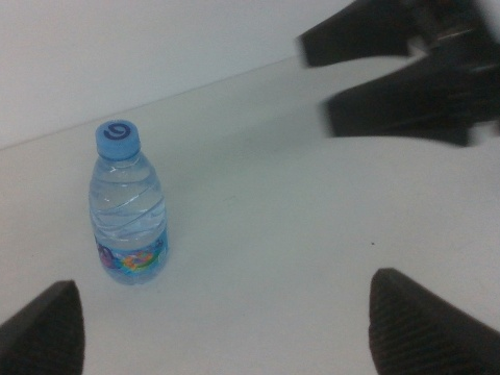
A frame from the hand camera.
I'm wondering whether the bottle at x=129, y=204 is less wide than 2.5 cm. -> Nope
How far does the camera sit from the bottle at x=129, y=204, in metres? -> ~0.379 m
